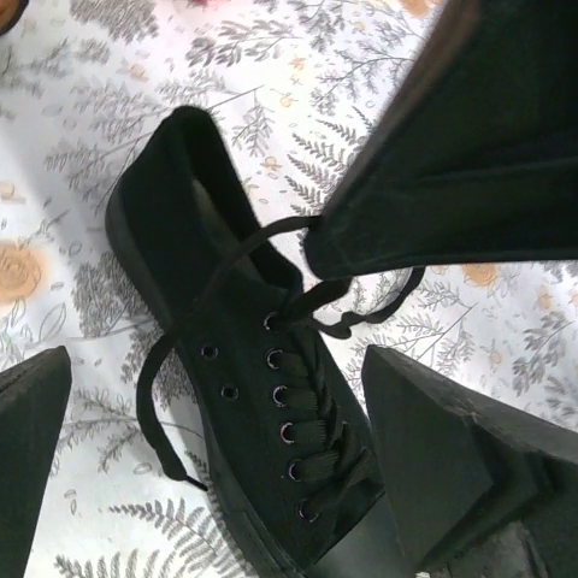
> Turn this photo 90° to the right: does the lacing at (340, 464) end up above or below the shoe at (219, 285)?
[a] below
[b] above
[a]
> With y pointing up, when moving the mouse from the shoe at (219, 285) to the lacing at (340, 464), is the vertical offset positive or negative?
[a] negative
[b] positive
[a]
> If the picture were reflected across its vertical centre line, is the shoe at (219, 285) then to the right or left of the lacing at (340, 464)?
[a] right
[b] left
[a]
